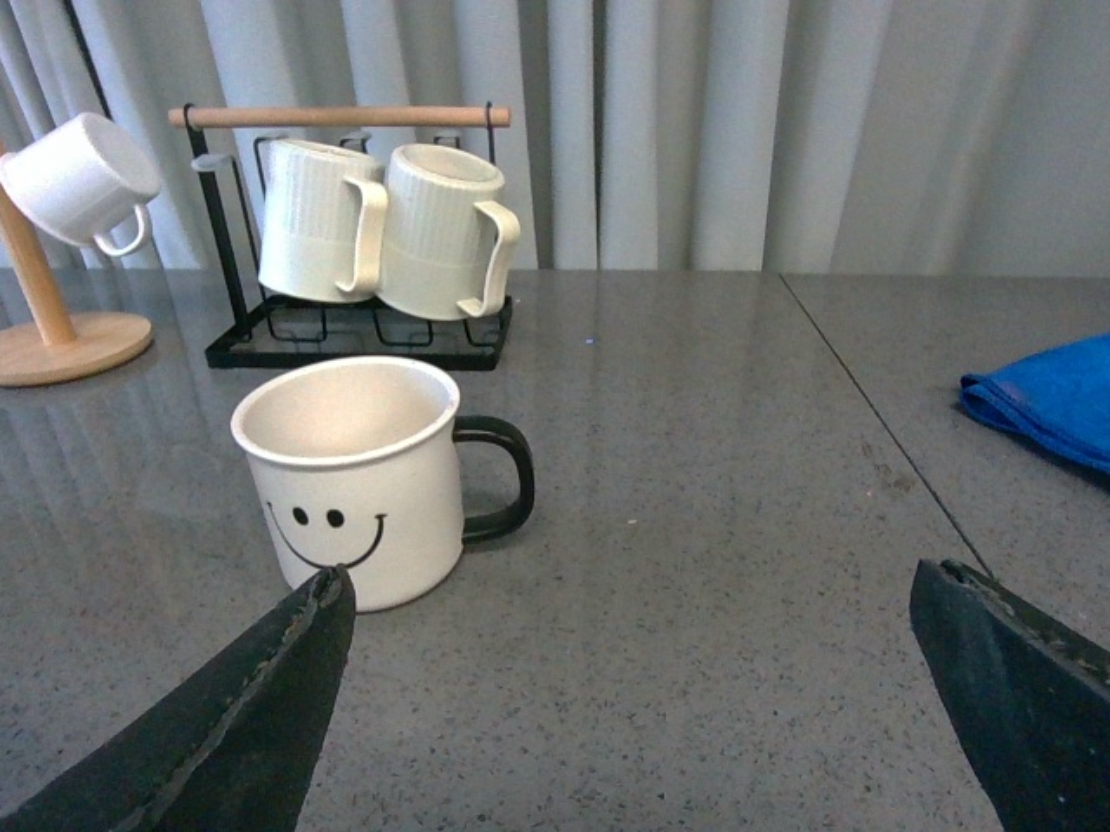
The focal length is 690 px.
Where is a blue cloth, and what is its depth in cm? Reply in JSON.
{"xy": [1050, 397], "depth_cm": 43.0}
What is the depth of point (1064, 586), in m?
0.320
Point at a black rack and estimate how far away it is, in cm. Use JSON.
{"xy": [287, 333], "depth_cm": 58.6}
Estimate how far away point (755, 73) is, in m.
0.637
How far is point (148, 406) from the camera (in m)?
0.485
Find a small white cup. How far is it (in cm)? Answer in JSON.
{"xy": [325, 198], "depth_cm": 45.4}
